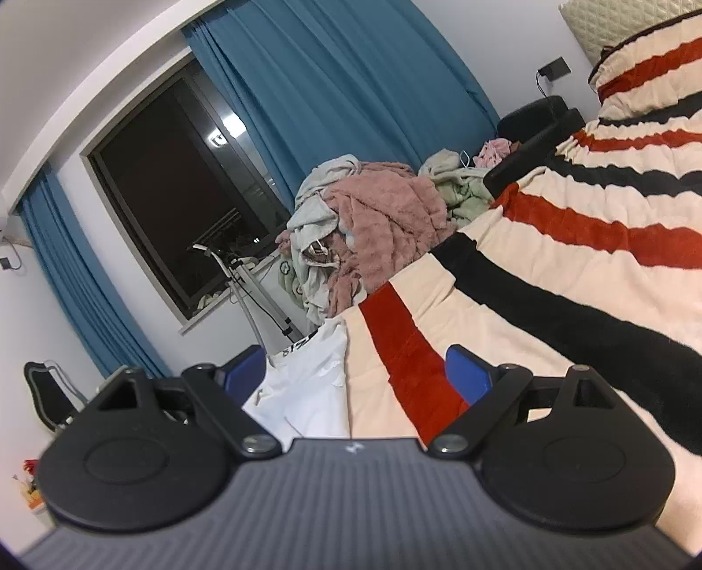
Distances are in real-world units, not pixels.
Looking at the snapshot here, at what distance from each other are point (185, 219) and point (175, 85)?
93.6cm

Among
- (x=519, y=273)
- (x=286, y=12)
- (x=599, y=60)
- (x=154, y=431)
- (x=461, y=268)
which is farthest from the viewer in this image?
(x=286, y=12)

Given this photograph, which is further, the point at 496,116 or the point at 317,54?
the point at 496,116

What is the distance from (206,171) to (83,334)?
136.2cm

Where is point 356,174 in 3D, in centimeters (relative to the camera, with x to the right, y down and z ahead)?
(2.3, -48.7, 138.7)

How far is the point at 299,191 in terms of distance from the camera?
1.559 m

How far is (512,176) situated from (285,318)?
4.187 ft

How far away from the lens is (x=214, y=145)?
176.8 centimetres

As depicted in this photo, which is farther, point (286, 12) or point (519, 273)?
point (286, 12)

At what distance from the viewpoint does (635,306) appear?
26.0 cm

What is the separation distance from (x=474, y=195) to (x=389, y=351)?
3.290ft

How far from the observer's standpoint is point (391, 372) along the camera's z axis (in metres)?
0.489

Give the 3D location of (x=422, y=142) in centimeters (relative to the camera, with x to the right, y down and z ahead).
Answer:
(41.3, -82.1, 173.6)

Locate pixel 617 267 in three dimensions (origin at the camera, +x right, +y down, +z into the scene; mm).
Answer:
(347, -18, 321)

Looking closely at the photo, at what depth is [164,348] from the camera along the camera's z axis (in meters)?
1.841

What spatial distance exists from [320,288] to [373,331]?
2.591 feet

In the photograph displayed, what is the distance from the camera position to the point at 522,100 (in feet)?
4.813

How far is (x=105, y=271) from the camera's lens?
1683mm

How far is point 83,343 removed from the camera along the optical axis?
1.602m

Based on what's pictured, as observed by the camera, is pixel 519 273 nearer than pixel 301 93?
Yes

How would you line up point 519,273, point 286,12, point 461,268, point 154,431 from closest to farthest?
point 154,431, point 519,273, point 461,268, point 286,12

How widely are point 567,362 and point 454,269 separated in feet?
1.243

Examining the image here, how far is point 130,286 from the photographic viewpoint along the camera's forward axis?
174.6 cm
